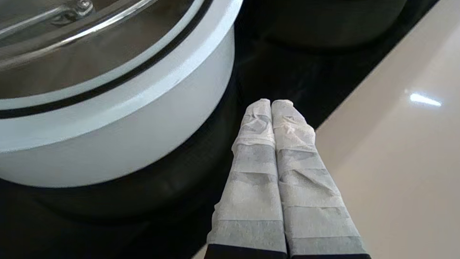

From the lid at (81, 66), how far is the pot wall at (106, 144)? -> 17.8 cm
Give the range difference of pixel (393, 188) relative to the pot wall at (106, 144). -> 5.3 cm
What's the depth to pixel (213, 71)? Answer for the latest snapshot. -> 27.5 cm
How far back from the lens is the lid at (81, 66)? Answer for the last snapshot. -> 37.4 cm
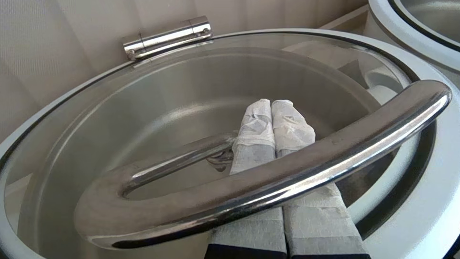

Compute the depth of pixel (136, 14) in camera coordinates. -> 40.4 cm
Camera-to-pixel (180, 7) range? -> 42.6 cm
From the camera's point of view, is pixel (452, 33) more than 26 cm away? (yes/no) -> yes
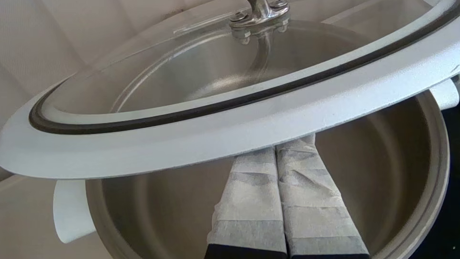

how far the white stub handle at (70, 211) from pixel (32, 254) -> 14.2 cm
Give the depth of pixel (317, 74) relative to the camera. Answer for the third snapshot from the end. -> 36.3 cm
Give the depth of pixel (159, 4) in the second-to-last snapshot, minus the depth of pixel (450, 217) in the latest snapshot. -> 10.0 cm
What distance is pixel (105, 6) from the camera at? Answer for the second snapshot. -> 38.2 cm
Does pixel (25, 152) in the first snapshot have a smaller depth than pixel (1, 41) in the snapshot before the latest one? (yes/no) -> yes
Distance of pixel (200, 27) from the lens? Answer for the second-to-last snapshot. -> 41.4 cm
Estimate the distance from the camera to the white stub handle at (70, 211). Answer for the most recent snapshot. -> 28.3 cm
